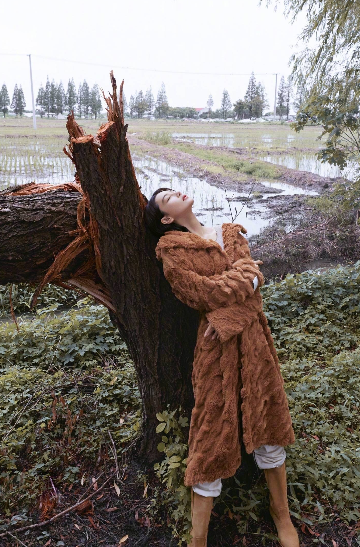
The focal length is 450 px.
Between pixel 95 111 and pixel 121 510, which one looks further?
pixel 95 111

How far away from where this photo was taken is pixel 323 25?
12.9 ft

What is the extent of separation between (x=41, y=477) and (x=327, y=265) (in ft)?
13.2

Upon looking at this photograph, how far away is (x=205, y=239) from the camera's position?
5.41 feet

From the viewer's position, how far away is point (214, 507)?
1926 mm

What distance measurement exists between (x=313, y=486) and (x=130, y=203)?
4.72ft

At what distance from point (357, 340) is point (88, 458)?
77.4 inches

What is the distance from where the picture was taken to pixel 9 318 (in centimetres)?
437

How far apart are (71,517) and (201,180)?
14.0 feet

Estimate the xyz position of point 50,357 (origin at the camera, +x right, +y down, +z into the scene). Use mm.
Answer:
(-856, 546, 3003)

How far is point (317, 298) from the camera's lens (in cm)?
365

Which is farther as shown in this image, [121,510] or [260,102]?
[260,102]

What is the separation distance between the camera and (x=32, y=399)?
102 inches

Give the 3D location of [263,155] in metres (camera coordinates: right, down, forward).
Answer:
(1.16, -1.65, 6.24)

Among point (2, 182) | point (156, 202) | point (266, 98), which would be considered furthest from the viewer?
point (266, 98)

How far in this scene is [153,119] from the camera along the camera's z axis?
4.85 m

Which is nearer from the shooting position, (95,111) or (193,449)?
(193,449)

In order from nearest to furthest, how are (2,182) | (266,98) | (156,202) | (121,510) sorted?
(156,202) < (121,510) < (2,182) < (266,98)

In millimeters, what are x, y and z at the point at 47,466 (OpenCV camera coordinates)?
(-619, 893, 2147)

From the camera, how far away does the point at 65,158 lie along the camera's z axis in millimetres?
4852

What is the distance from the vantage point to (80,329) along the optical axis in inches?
125

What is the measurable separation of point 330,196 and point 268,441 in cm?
375

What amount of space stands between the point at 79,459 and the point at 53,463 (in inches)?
4.8
